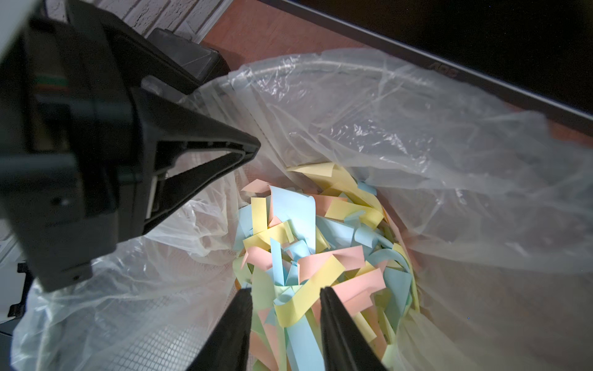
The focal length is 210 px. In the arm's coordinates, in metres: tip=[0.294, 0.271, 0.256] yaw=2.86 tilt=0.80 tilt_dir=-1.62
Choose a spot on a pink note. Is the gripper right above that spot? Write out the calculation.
Pink note: pixel (351, 257)
Going straight down, the gripper lands at: (311, 278)
Offset right in the image ≈ 0.034 m
Offset up in the image ≈ 0.016 m
Image right, in the arm's axes = (cos(yaw), sin(yaw)) = (cos(2.86), sin(2.86)) = (-0.961, 0.278)
Image up, in the arm's axes = (-sin(yaw), cos(yaw)) = (-0.278, -0.961)
Move = offset right × image right + offset up × image up = 0.034 × (-0.961, 0.278) + 0.016 × (-0.278, -0.961) = (-0.037, -0.006) m
Target = tip + move = (0.294, 0.271) + (-0.037, -0.006) = (0.257, 0.265) m
Distance to move = √((-0.037)² + (-0.006)²) = 0.037 m
Lined up (within 0.02 m)? 0.037 ≥ 0.02, so no
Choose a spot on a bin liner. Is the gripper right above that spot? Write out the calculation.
Bin liner: pixel (486, 189)
Going straight down, the gripper lands at: (311, 278)
Offset right in the image ≈ 0.082 m
Offset up in the image ≈ 0.041 m
Image right, in the arm's axes = (cos(yaw), sin(yaw)) = (cos(2.86), sin(2.86)) = (-0.961, 0.278)
Image up, in the arm's axes = (-sin(yaw), cos(yaw)) = (-0.278, -0.961)
Move = offset right × image right + offset up × image up = 0.082 × (-0.961, 0.278) + 0.041 × (-0.278, -0.961) = (-0.090, -0.017) m
Target = tip + move = (0.294, 0.271) + (-0.090, -0.017) = (0.204, 0.254) m
Distance to move = √((-0.090)² + (-0.017)²) = 0.092 m
Lined up (within 0.02 m)? 0.092 ≥ 0.02, so no
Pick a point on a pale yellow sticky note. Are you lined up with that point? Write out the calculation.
Pale yellow sticky note: pixel (340, 209)
Going straight down, the gripper lands at: (311, 278)
Offset right in the image ≈ 0.028 m
Offset up in the image ≈ 0.055 m
Image right, in the arm's axes = (cos(yaw), sin(yaw)) = (cos(2.86), sin(2.86)) = (-0.961, 0.278)
Image up, in the arm's axes = (-sin(yaw), cos(yaw)) = (-0.278, -0.961)
Move = offset right × image right + offset up × image up = 0.028 × (-0.961, 0.278) + 0.055 × (-0.278, -0.961) = (-0.042, -0.045) m
Target = tip + move = (0.294, 0.271) + (-0.042, -0.045) = (0.252, 0.226) m
Distance to move = √((-0.042)² + (-0.045)²) = 0.062 m
Lined up (within 0.02 m)? 0.062 ≥ 0.02, so no
